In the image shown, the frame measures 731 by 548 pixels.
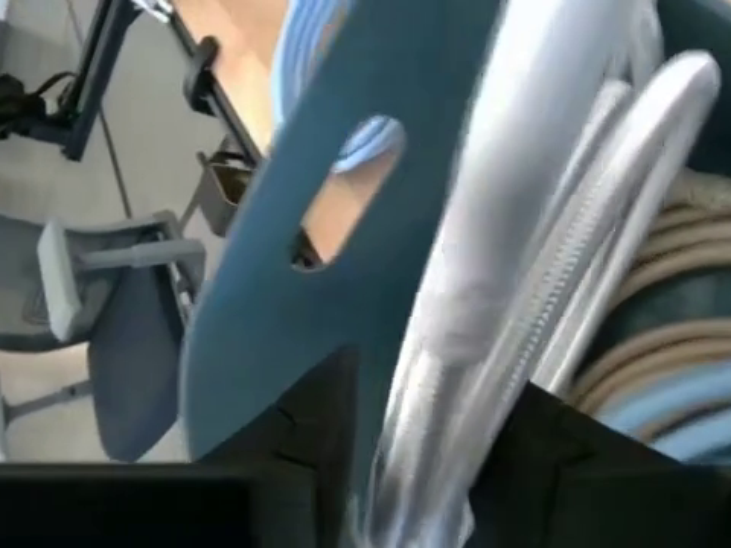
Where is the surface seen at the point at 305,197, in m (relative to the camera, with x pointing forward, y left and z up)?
(0.151, 0.019, 0.023)

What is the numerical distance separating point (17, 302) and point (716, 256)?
152.2 centimetres

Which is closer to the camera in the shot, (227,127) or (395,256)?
(395,256)

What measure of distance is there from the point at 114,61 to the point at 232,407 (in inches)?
25.28

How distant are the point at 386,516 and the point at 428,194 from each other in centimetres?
11.6

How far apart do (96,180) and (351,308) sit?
3.616 metres

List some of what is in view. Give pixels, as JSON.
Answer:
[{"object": "white cable", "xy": [427, 434]}]

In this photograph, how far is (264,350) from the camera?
167mm

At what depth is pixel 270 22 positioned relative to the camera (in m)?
0.374

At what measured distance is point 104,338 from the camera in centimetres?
135.5

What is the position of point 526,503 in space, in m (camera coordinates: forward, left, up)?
(0.066, -0.021, -0.031)

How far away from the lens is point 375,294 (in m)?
0.189

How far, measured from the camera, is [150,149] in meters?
2.740

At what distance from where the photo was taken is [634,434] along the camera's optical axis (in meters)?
0.129

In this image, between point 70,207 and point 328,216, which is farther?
point 70,207

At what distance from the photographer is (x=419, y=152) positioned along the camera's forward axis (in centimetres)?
16.0

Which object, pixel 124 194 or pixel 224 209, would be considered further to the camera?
pixel 124 194

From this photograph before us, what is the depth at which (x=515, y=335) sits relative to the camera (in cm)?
7.1
